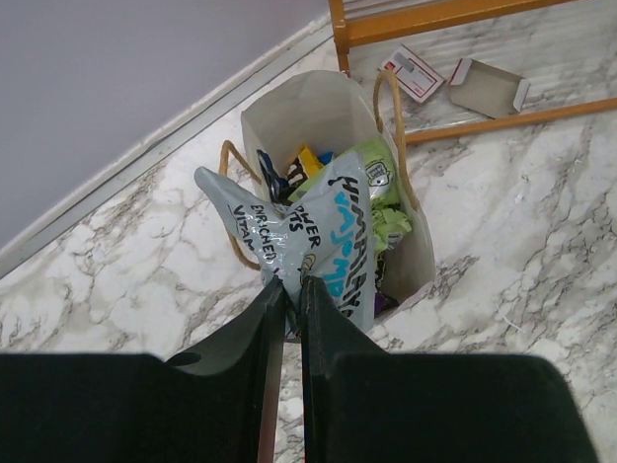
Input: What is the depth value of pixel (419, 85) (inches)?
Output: Estimated at 17.2 in.
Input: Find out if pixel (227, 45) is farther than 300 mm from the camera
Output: Yes.
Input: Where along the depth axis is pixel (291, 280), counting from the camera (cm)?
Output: Roughly 13.9 cm.
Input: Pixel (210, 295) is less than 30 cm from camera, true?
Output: No.
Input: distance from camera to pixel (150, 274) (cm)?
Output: I'd say 47.6 cm.
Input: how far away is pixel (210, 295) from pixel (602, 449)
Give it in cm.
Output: I'd say 42.9 cm.
